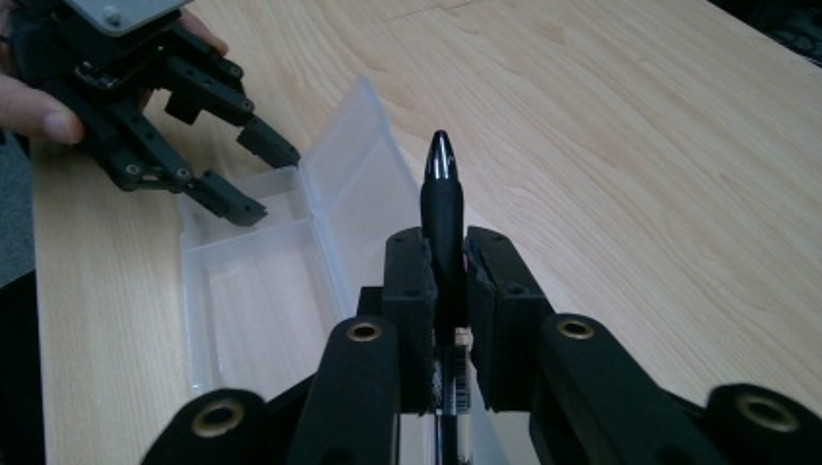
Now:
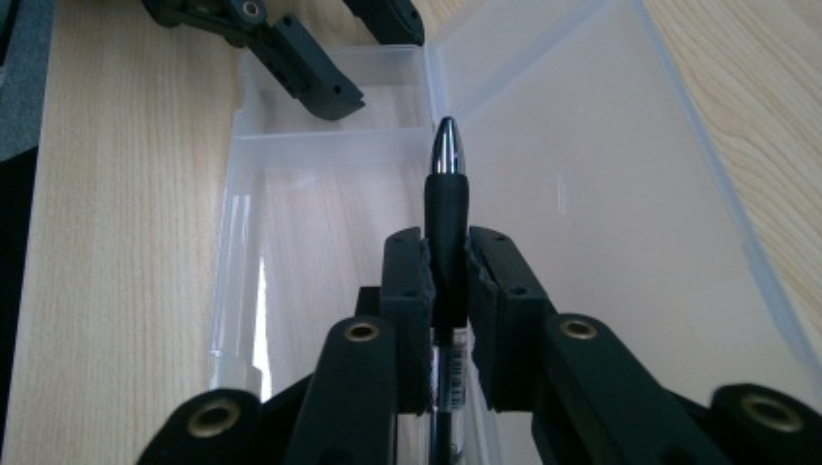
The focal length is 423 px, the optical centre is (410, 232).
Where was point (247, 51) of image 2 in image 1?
[182, 194]
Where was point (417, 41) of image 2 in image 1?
[295, 164]
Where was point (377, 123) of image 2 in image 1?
[278, 220]
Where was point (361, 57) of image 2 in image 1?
[263, 179]
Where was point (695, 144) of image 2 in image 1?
[492, 197]
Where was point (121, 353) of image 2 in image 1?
[122, 411]
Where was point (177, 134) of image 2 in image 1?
[139, 256]
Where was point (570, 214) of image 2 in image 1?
hidden
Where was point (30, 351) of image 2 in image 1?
[55, 424]
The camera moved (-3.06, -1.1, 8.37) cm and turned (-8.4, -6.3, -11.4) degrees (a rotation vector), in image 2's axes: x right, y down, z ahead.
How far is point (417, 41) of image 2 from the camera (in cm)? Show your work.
Match in image 1: (295, 164)
Lens distortion: small
Without the rotation = (295, 164) rotated by (8.4, 6.3, 11.4) degrees = (362, 83)
Disparity in x = 362 - 417 = -55 px
Pixels from centre = 362 - 410 = -48 px
Depth = (focal length * move right - pixels from centre * move ahead) / disparity = (423 * (-3.06) - (-48) * 8.37) / (-55) = (-1294.38 - (-401.76)) / (-55) = -892.62 / (-55) = 16.2 cm
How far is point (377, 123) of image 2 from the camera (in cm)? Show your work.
Match in image 1: (278, 220)
Lens distortion: small
Without the rotation = (278, 220) rotated by (8.4, 6.3, 11.4) degrees = (336, 137)
Disparity in x = 336 - 377 = -41 px
Pixels from centre = 336 - 410 = -74 px
Depth = (focal length * move right - pixels from centre * move ahead) / disparity = (423 * (-3.06) - (-74) * 8.37) / (-41) = (-1294.38 - (-619.38)) / (-41) = -675 / (-41) = 16.5 cm
